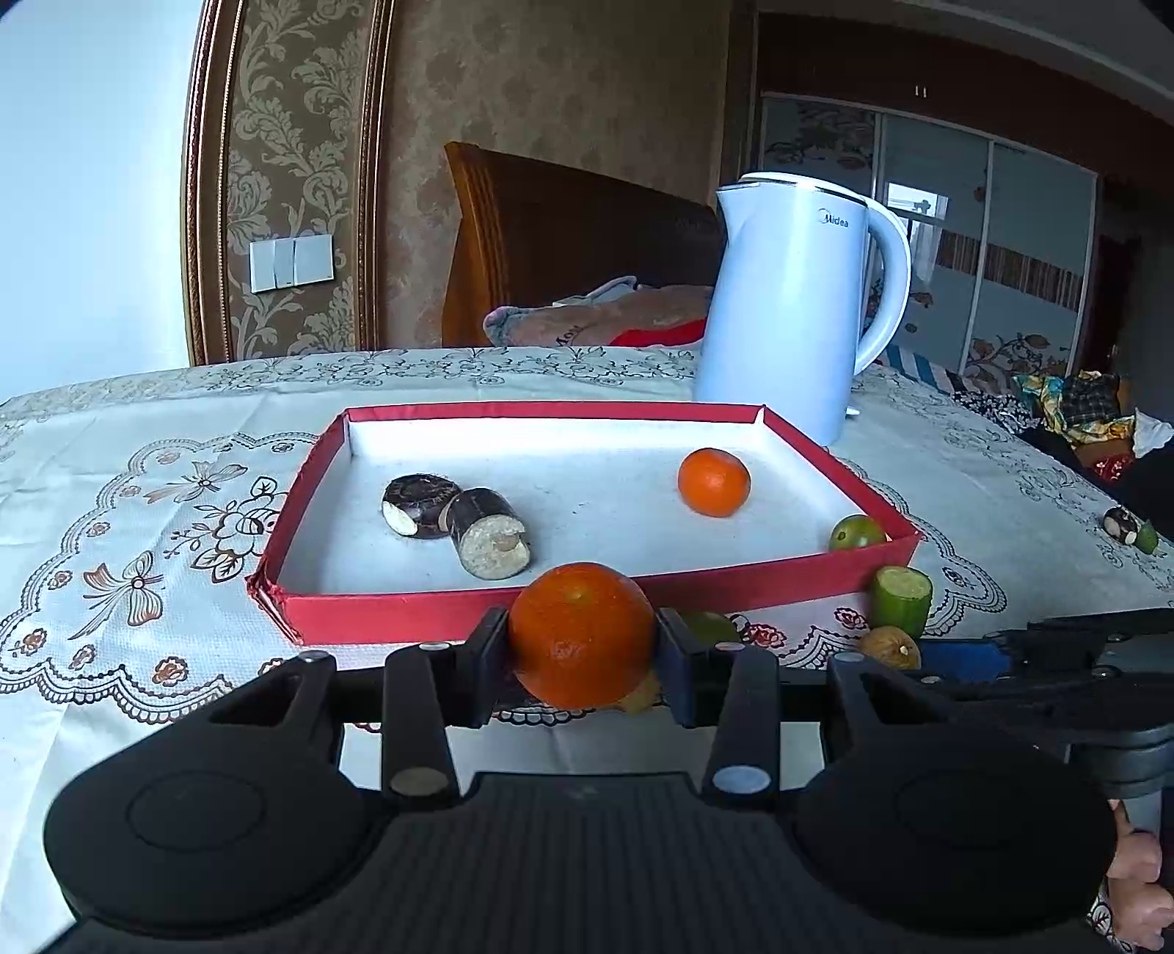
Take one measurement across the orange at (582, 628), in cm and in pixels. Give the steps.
True span: about 3.9 cm
Opposite edges: (582, 562), (582, 709)
Span in the image = 709 - 562 = 147 px
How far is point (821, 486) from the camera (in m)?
0.349
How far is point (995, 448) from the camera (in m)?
0.522
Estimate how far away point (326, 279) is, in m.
0.912
